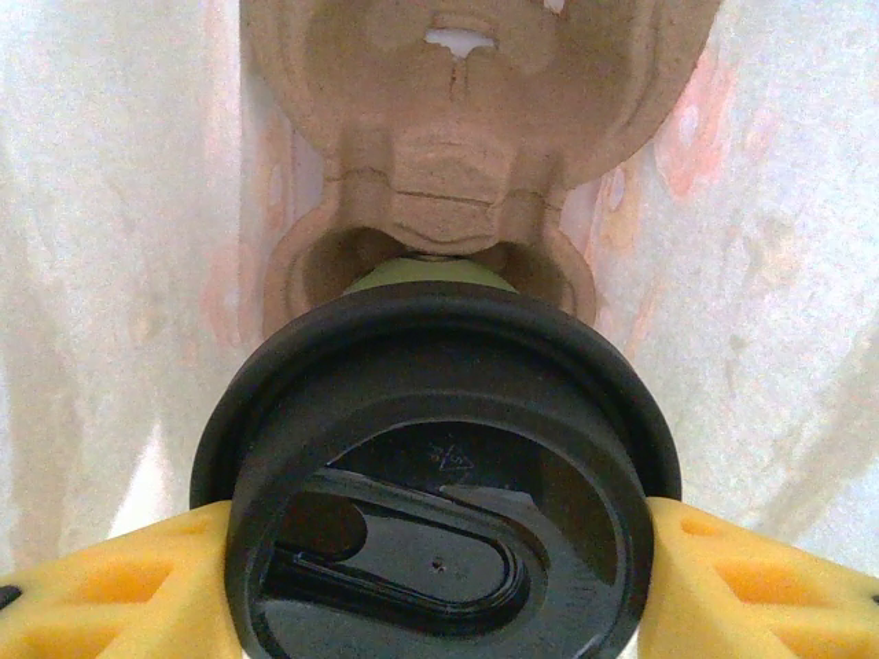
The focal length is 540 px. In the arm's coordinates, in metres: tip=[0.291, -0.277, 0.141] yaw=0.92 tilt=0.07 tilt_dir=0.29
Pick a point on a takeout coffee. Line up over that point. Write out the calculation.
Takeout coffee: at (436, 467)
Where the gripper would land: (439, 530)
Gap right in the image ≈ -0.001 m
Gap up in the image ≈ 0.024 m
Image right, in the arm's axes = (cos(yaw), sin(yaw)) = (cos(0.92), sin(0.92)) = (0.606, 0.796)
Image up, in the arm's axes = (-sin(yaw), cos(yaw)) = (-0.796, 0.606)
Move = gap right × image right + gap up × image up = -0.001 × (0.606, 0.796) + 0.024 × (-0.796, 0.606) = (-0.020, 0.014) m
Target = tip + move = (0.291, -0.277) + (-0.020, 0.014) = (0.271, -0.263) m
Distance to move = √((-0.020)² + 0.014²) = 0.024 m
Lined up before moving (within 0.02 m)? 0.024 ≥ 0.02, so no
